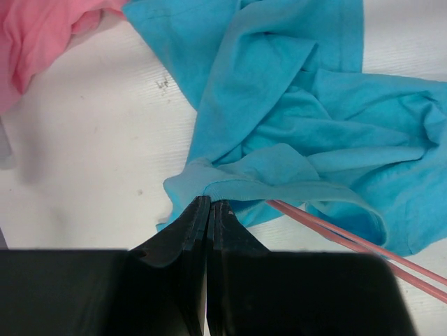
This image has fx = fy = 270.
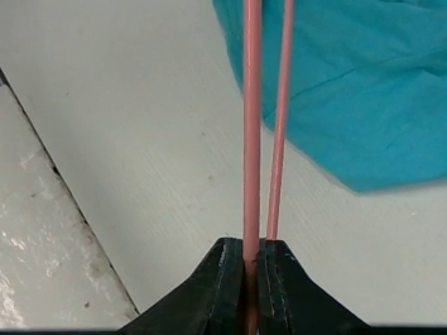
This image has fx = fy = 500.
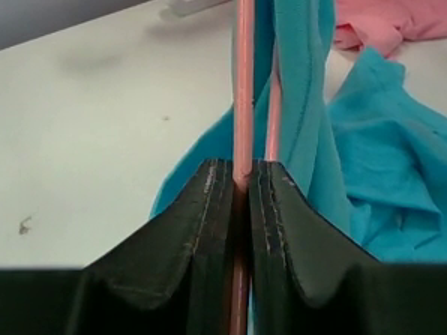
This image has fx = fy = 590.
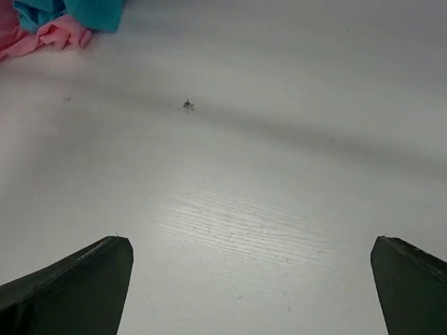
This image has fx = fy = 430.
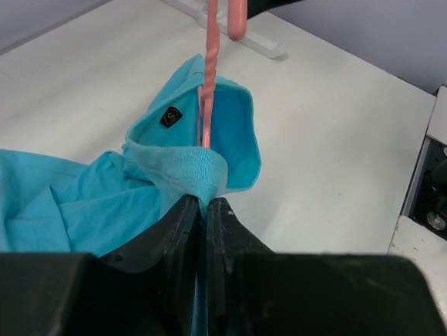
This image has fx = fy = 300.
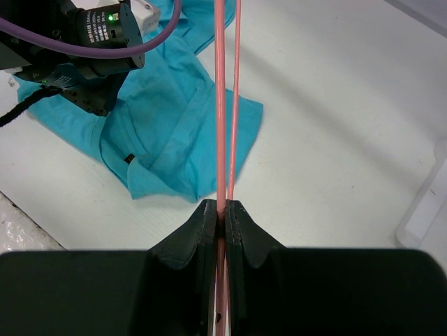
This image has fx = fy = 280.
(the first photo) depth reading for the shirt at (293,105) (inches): 11.4
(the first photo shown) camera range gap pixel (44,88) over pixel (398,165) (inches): 1.8
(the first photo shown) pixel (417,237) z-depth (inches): 12.4
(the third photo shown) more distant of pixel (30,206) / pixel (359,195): pixel (30,206)
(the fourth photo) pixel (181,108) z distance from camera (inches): 23.2
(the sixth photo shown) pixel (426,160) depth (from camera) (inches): 17.6
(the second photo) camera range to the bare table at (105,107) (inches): 16.8
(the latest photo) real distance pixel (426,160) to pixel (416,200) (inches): 3.0
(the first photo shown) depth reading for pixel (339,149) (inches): 11.3
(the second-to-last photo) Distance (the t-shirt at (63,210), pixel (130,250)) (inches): 13.4
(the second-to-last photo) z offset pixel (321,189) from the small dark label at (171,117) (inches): 10.7
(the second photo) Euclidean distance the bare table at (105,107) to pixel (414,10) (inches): 10.0
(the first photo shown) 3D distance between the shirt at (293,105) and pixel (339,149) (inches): 2.7
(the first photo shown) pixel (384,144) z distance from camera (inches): 11.6
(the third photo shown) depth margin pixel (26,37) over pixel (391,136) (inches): 10.2
